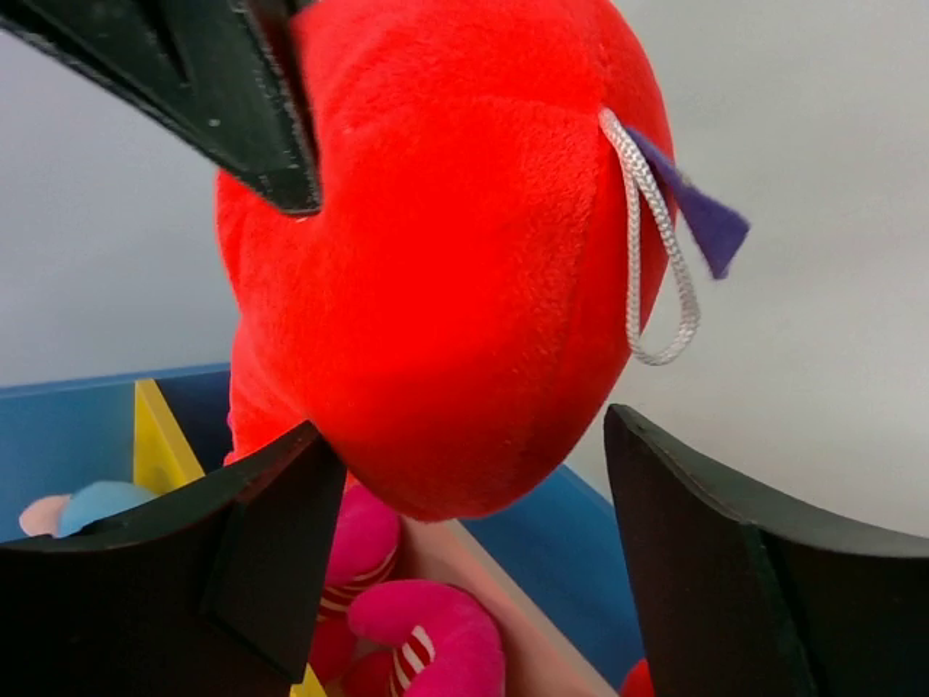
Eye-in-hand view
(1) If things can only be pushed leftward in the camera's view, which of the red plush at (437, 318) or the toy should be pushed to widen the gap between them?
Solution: The toy
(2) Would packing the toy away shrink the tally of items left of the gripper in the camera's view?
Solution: Yes
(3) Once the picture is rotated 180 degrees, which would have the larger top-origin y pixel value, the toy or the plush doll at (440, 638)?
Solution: The toy
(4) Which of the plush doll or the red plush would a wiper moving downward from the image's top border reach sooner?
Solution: The red plush
